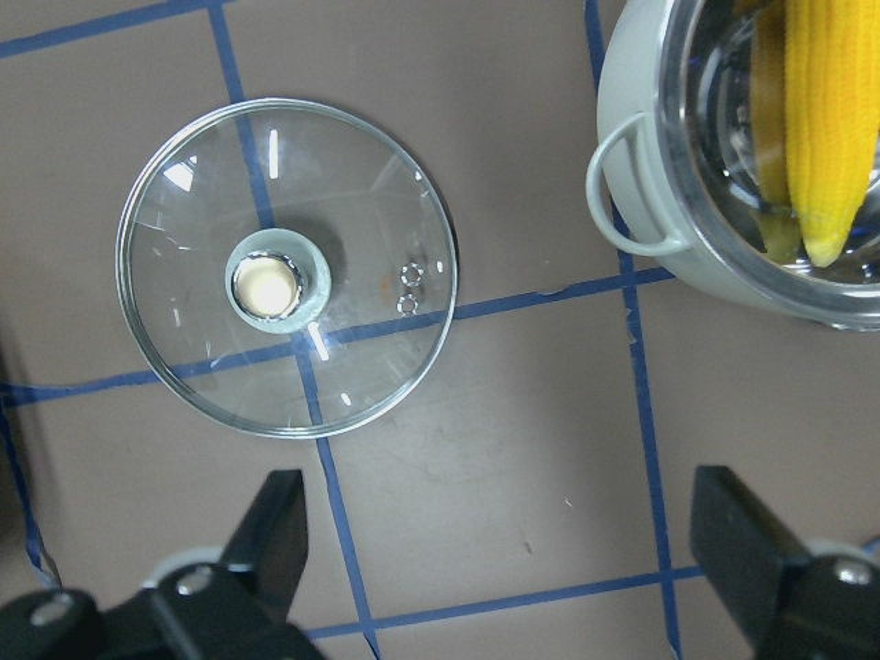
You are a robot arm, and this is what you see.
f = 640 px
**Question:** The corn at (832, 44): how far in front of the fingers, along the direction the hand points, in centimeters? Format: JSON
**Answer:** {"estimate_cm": 21.9}

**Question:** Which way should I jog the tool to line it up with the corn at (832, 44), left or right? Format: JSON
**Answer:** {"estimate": "right"}

